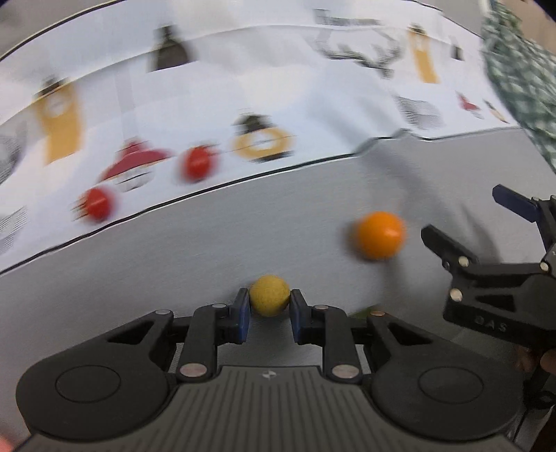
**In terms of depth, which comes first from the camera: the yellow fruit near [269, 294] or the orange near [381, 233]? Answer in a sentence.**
Checking the yellow fruit near [269, 294] against the orange near [381, 233], the one with less depth is the yellow fruit.

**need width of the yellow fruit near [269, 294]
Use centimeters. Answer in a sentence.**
A gripper closing on the yellow fruit near [269, 294] needs an opening of about 2.4 cm.

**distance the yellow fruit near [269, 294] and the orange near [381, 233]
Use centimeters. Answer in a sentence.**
Between the yellow fruit near [269, 294] and the orange near [381, 233], the distance is 9.6 cm.

